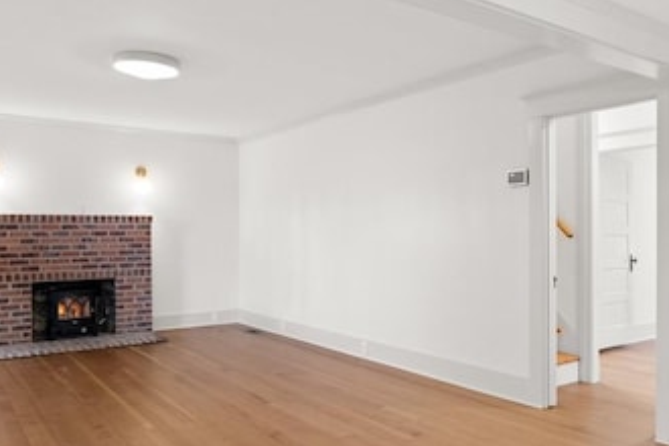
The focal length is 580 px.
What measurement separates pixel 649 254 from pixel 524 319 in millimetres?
3420

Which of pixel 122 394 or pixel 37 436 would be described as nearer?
pixel 37 436

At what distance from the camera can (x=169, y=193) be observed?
7991mm

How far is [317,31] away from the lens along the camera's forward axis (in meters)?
3.89

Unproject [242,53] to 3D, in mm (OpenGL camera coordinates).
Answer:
(-662, 1252, -4450)

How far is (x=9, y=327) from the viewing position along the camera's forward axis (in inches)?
266

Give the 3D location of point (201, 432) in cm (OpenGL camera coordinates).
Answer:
(-83, -135, -380)

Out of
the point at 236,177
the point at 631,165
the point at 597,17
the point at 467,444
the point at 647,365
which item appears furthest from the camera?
the point at 236,177

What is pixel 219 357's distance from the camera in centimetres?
607

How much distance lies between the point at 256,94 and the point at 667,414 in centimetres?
433

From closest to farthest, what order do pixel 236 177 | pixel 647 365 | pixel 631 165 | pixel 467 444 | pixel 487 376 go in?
pixel 467 444 < pixel 487 376 < pixel 647 365 < pixel 631 165 < pixel 236 177

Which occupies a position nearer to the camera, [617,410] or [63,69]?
[617,410]

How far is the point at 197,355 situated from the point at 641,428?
4.28 metres

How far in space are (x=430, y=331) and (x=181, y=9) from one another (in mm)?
3177

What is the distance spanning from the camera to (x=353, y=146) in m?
6.06

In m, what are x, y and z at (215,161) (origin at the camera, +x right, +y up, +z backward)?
(-1.61, 0.85, -8.32)

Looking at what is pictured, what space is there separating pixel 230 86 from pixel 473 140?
2262mm

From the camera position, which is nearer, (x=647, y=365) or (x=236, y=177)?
(x=647, y=365)

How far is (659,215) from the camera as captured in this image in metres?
3.35

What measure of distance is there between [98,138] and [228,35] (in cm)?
410

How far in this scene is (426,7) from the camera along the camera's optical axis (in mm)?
2242

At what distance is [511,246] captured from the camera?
14.2ft

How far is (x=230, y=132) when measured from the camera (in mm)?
7876
